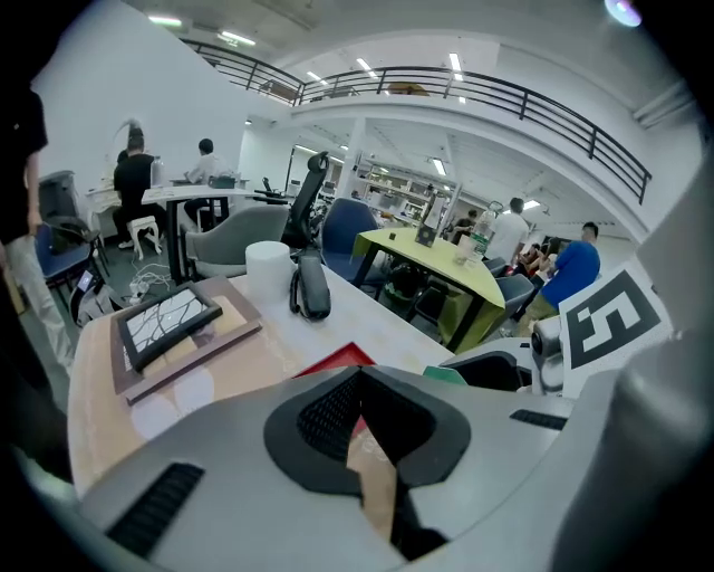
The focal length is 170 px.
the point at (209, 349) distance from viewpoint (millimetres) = 177
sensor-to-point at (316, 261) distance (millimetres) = 386
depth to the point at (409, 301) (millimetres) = 1585
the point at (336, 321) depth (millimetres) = 325
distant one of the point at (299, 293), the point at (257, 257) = point at (299, 293)
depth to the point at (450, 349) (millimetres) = 687
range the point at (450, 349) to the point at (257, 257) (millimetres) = 807
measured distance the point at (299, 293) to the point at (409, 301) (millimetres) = 1392
